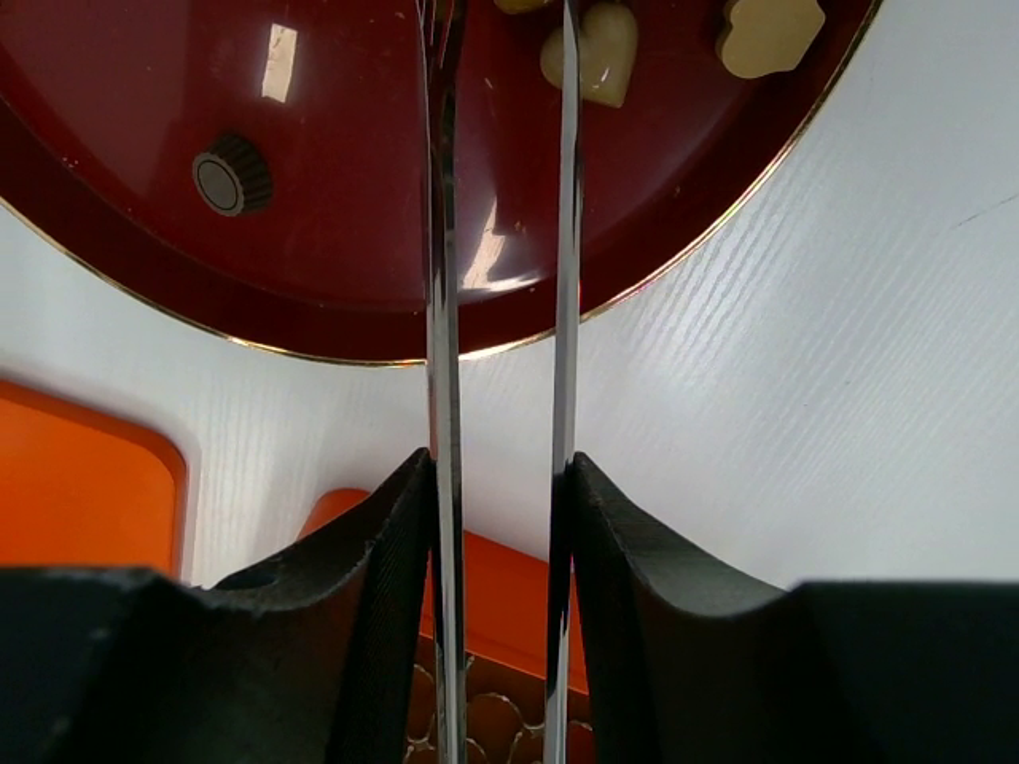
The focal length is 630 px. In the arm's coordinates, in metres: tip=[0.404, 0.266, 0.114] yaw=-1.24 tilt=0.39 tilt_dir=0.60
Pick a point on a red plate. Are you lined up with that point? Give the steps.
Red plate: at (118, 91)
Spot straight below the gripper: (525, 337)
Offset right in the picture: about -0.137 m
Offset up in the picture: about 0.072 m
Picture right, in the arm's axes = (cos(yaw), sin(yaw)) = (cos(-1.24), sin(-1.24)) = (0.325, -0.946)
Picture up, in the arm's axes = (-sin(yaw), cos(yaw)) = (0.946, 0.325)
Move = offset right * picture right + offset up * picture up = -0.137 * (0.325, -0.946) + 0.072 * (0.946, 0.325) = (0.024, 0.153) m
New position = tip + move = (0.404, 0.266) + (0.024, 0.153) = (0.428, 0.419) m
Length of the move = sqrt(0.024^2 + 0.153^2) = 0.155 m
Lined up (within 0.02 m)? 0.155 >= 0.02, so no
